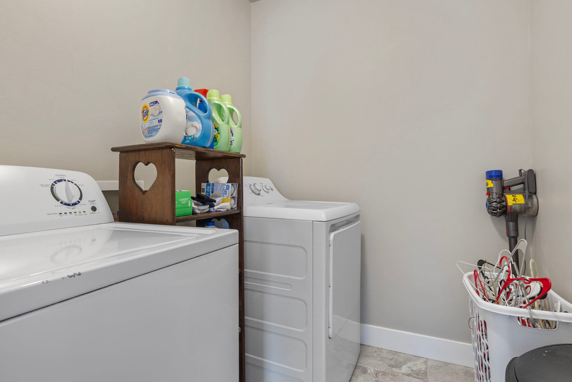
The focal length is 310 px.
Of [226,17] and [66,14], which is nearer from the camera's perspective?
[66,14]

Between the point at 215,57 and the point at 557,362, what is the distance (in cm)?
207

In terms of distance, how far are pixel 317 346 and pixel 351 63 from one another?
5.65ft

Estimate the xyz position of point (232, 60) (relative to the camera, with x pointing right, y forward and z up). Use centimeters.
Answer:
(-38, 220, 92)

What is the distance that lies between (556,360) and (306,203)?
4.17ft

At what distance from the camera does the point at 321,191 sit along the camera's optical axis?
7.20 ft

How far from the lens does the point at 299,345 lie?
4.61 ft

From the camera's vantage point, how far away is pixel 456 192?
1877mm

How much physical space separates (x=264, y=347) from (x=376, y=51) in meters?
1.86

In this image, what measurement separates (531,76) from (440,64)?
0.44 meters

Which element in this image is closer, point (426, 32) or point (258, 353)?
point (258, 353)

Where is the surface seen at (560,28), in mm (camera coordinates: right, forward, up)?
(1082, 1292, 642)

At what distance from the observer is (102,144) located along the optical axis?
130 cm

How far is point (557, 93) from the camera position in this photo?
132 centimetres

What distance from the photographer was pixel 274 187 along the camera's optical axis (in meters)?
2.06

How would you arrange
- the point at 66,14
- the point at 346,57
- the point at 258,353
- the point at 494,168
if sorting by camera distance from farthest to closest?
1. the point at 346,57
2. the point at 494,168
3. the point at 258,353
4. the point at 66,14

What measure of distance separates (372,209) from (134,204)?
1.46 metres

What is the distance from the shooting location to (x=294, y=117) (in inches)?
89.8

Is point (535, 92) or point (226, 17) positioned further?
point (226, 17)

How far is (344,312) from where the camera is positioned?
1.55 meters

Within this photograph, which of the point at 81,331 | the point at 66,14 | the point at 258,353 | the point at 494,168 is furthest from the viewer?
the point at 494,168

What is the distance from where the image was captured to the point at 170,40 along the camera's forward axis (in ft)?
5.43

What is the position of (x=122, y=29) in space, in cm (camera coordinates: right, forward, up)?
(-74, 139, 73)
